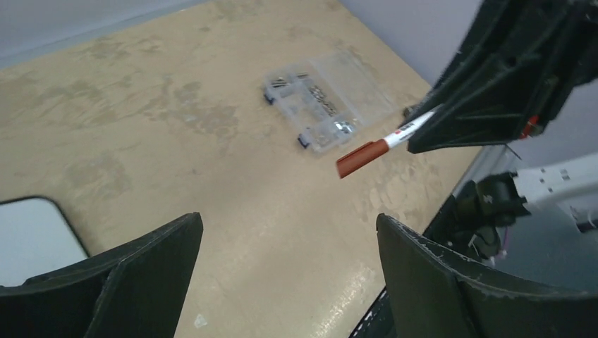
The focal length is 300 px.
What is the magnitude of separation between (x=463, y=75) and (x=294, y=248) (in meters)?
0.38

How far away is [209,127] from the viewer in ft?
1.83

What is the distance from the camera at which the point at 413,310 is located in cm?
9.8

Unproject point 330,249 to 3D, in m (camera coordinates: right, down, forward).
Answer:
(0.046, 0.136, 0.527)

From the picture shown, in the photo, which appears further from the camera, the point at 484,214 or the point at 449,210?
the point at 449,210

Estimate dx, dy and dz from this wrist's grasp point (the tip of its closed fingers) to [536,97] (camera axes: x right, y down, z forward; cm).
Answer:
(16.6, -7.5, 5.5)

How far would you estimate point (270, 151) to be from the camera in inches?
22.66

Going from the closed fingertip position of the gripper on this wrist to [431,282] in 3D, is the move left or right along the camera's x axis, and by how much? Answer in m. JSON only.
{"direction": "right", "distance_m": 0.044}

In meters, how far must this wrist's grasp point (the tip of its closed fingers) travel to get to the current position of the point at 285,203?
0.39

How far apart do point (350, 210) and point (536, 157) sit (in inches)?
21.69

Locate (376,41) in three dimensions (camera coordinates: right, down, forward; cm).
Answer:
(19.8, -35.5, 82.5)

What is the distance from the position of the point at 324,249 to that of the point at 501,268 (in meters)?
0.38

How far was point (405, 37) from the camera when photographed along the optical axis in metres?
0.80

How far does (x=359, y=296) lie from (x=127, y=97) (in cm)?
53.4

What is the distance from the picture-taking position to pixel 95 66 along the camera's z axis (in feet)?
1.78

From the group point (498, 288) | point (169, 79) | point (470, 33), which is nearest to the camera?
point (498, 288)

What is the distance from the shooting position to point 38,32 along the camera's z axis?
0.52m

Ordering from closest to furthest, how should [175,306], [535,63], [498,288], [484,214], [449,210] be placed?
[498,288] < [175,306] < [535,63] < [484,214] < [449,210]

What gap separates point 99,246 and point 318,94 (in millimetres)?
489

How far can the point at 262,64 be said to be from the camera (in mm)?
665

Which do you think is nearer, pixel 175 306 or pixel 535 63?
pixel 175 306

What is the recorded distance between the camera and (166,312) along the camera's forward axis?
0.358ft

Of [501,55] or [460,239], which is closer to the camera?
[501,55]

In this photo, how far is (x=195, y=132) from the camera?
0.55 meters

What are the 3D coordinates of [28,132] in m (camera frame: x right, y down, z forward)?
(-0.423, -0.061, 0.461)

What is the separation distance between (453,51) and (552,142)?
32.5cm

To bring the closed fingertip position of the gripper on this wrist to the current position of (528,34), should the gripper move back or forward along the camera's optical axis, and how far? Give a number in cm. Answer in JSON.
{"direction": "forward", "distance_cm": 3.7}
